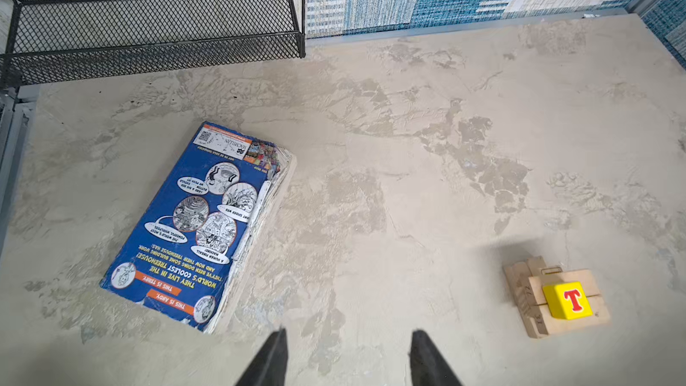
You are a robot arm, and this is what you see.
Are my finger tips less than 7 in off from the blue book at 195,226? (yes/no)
no
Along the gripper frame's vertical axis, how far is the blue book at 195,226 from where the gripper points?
down by 4.6 in
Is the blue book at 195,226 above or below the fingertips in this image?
above
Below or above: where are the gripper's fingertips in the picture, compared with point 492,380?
above
